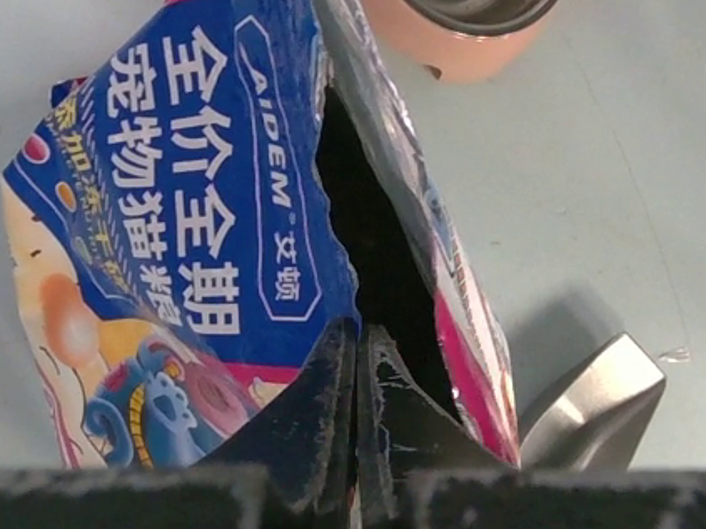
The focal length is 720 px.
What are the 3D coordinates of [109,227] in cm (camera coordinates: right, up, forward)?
(-7.8, 1.2, 23.2)

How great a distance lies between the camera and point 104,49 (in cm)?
39.9

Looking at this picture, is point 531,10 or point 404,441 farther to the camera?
point 531,10

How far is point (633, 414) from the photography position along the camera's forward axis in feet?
1.597

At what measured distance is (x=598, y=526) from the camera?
0.033 m

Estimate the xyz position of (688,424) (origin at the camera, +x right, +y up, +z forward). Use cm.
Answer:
(25.1, -12.0, 53.2)

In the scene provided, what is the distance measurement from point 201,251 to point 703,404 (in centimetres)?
47.1

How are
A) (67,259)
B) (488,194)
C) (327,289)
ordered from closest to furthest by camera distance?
(327,289), (67,259), (488,194)

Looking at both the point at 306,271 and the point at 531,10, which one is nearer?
the point at 306,271

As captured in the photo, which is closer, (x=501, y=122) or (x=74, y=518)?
(x=74, y=518)

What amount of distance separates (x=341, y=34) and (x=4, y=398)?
34.2cm

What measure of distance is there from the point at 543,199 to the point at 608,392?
0.140 meters

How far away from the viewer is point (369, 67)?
12.8cm

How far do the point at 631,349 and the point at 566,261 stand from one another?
0.073m

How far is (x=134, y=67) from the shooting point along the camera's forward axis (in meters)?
0.207

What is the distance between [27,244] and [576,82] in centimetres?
37.1

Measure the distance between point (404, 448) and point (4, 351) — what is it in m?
0.362

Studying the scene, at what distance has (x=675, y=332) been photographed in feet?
1.723

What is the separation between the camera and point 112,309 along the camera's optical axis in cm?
26.0

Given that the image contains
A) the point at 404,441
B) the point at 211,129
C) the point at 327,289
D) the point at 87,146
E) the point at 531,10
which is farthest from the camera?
the point at 531,10

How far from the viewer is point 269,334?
17.5cm

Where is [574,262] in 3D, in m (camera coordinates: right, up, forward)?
(0.155, 0.001, 0.496)

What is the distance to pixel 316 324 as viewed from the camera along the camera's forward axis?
16.0 cm
